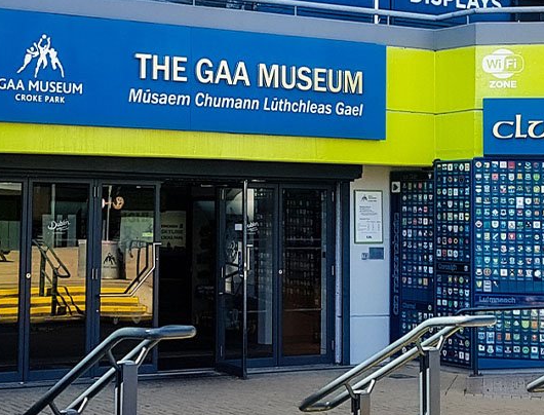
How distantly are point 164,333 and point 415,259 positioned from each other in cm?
784

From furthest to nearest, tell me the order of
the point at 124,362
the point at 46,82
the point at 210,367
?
the point at 210,367
the point at 46,82
the point at 124,362

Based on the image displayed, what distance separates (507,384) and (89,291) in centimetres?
457

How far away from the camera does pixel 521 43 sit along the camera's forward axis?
12.3 meters

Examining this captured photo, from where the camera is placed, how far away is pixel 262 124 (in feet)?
38.7

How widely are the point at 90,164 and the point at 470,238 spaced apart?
443cm

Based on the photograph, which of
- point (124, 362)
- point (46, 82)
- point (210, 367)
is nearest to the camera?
point (124, 362)

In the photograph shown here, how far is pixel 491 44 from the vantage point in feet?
40.6

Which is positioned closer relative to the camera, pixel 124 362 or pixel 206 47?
pixel 124 362

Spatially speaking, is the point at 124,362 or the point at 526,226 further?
the point at 526,226

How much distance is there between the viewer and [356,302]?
13116mm

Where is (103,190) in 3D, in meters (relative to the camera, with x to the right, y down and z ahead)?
(-1.85, -0.18, 11.49)

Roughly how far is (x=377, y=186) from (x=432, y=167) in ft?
2.56

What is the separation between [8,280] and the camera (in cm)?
1094

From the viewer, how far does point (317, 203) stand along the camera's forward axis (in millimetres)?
12893

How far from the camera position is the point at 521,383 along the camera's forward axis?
1132 cm

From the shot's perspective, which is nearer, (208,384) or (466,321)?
(466,321)

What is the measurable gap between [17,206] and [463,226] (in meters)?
5.11

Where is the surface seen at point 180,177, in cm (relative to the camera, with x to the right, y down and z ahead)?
(-103, -34, 1177)

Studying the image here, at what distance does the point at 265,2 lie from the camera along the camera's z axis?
12.1m

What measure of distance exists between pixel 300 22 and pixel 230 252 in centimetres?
279

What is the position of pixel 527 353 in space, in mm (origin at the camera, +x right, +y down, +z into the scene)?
(2741, 1567, 11583)

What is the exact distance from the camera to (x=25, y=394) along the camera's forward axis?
10.5 metres
